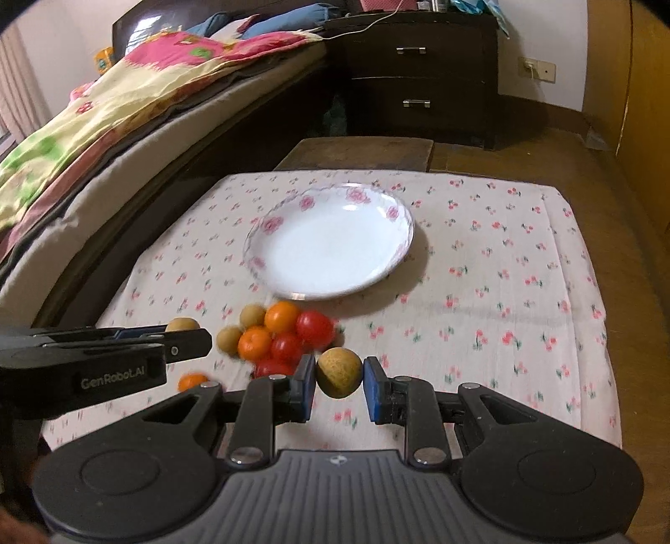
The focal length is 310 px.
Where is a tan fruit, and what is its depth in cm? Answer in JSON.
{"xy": [338, 365], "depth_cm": 13.7}
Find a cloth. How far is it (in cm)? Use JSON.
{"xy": [492, 299], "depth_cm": 27.8}
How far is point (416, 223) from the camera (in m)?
0.368
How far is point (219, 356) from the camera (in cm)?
29.8
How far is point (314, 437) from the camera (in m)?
0.232
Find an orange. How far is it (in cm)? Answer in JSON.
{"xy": [282, 314], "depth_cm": 28.1}
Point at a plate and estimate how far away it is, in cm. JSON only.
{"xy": [326, 242], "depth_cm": 36.5}
